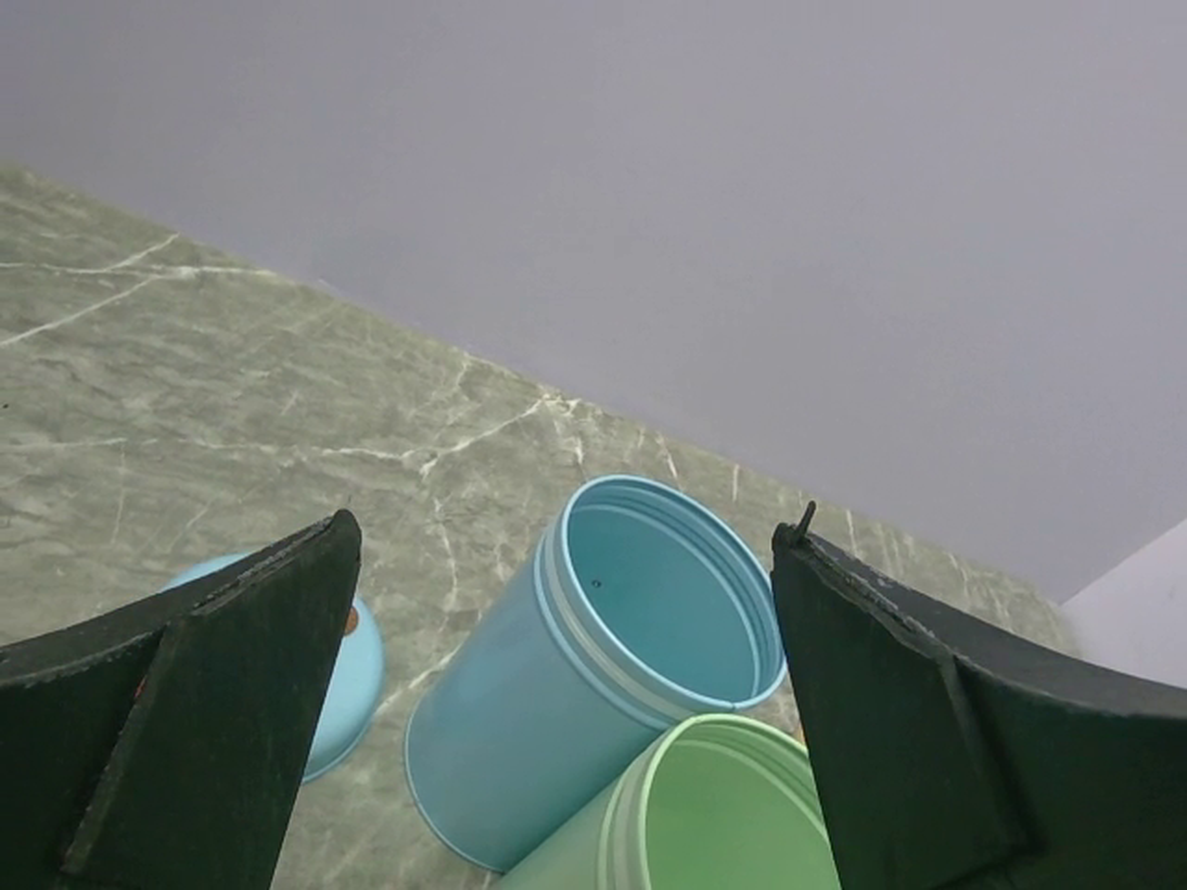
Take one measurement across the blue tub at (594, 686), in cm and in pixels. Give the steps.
Real size ≈ 18.6 cm
Edges: (406, 772), (745, 544)
Size in the image = √((745 − 406)² + (772 − 544)²) = 409 px
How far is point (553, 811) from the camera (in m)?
0.29
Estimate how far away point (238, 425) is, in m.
0.43
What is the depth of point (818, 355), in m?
0.64
